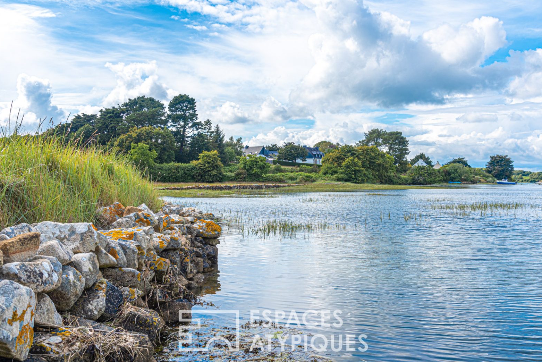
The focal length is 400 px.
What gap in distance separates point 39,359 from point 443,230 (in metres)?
18.6

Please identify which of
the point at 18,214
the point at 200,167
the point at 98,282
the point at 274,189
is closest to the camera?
the point at 98,282

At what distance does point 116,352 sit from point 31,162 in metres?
5.09

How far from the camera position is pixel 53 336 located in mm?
4249

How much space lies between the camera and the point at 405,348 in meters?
6.20

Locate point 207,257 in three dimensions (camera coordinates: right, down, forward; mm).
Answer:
(-1935, 2323, 12230)

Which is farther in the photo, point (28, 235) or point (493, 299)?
point (493, 299)

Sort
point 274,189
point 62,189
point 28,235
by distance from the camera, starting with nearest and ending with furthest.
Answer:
point 28,235
point 62,189
point 274,189

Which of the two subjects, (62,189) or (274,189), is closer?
(62,189)

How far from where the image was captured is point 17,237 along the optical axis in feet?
14.9

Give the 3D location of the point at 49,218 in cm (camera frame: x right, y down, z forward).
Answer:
(-403, 68, 733)

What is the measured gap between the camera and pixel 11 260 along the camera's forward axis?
14.5 ft

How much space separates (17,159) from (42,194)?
3.20 ft

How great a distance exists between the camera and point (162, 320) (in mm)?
6933

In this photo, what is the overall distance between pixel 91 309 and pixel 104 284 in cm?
48

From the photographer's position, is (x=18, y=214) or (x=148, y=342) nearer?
(x=148, y=342)

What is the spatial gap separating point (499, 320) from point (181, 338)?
19.0ft

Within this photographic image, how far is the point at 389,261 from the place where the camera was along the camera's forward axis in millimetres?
12610

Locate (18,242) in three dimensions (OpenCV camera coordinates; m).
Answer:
(-2.82, 0.68, 4.50)

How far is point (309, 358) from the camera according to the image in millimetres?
5758

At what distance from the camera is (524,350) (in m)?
6.21

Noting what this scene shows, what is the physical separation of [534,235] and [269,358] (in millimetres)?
16784

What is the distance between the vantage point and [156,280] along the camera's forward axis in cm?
782
